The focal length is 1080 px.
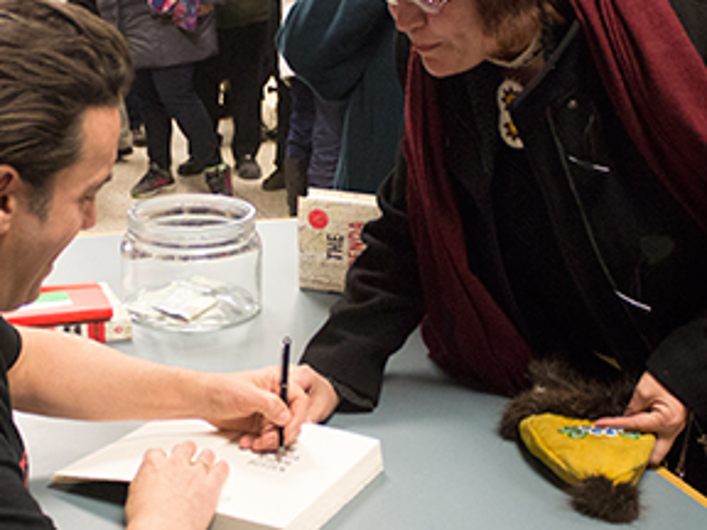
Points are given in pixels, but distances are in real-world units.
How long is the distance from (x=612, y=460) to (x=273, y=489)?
38cm

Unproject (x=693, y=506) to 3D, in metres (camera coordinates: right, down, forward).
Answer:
(0.37, 0.26, 1.22)

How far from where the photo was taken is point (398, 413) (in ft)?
4.73

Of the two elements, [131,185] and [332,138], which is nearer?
[332,138]

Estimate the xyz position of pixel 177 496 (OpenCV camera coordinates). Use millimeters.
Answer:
(-181, 239, 1101)

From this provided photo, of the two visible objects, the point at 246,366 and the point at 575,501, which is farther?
the point at 246,366

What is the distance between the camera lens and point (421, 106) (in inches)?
58.2

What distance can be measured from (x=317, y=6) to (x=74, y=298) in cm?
100

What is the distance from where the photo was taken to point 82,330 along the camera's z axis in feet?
5.27

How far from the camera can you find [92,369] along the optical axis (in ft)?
4.33

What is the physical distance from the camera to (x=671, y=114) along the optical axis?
1.26m

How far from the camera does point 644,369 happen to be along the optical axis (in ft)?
4.73

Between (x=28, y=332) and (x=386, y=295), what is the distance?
49 cm

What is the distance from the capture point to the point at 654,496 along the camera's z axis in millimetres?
1245

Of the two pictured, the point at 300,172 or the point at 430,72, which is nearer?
the point at 430,72

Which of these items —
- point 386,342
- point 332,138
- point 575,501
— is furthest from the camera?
point 332,138

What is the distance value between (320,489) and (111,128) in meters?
0.45

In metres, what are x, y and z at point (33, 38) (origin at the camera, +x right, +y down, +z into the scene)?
(-0.27, -0.19, 0.90)

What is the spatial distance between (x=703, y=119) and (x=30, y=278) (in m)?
0.77

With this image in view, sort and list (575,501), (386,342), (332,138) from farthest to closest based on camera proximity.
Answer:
(332,138), (386,342), (575,501)

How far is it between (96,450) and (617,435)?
615mm

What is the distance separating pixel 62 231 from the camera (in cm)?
95

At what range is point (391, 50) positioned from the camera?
2.40 metres
